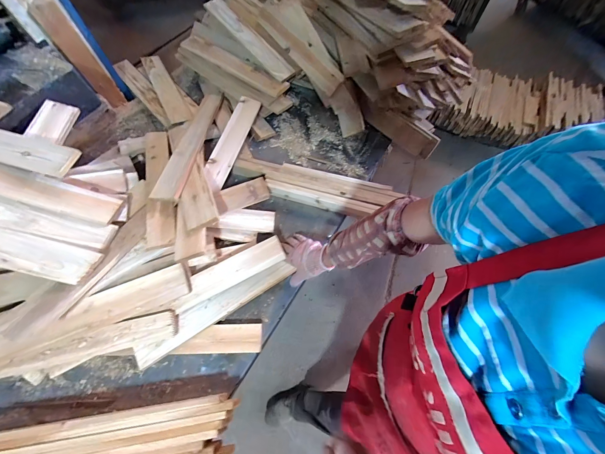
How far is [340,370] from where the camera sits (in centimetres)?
118.6

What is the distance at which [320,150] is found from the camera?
924 mm

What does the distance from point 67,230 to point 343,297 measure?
1124mm

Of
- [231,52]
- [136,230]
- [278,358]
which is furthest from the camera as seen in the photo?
[278,358]

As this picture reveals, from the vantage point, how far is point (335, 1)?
0.87 meters

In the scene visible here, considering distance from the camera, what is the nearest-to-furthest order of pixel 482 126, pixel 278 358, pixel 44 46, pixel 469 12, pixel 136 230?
pixel 136 230, pixel 44 46, pixel 278 358, pixel 482 126, pixel 469 12

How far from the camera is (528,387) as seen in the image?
19.1 centimetres

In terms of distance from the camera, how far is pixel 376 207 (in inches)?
29.69

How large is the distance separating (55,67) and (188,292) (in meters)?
0.75

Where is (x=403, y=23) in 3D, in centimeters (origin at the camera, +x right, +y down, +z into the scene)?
(25.8, -51.8, 65.0)

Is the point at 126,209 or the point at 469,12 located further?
the point at 469,12

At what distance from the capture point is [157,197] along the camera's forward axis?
2.135ft

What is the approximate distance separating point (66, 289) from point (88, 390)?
264 mm

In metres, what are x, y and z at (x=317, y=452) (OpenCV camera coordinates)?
(0.062, 0.921, 1.044)

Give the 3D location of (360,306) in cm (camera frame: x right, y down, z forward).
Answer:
(30.0, 41.5, 132.7)

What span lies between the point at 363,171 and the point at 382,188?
120mm

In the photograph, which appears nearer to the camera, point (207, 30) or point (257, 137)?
point (257, 137)

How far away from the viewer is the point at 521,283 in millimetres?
191

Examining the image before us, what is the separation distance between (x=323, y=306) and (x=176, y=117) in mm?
1061

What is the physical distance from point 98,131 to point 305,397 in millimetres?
1260

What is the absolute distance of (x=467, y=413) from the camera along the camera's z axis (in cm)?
21.8

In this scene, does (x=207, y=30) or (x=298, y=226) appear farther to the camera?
(x=207, y=30)

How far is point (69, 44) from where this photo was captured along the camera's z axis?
81.1 centimetres
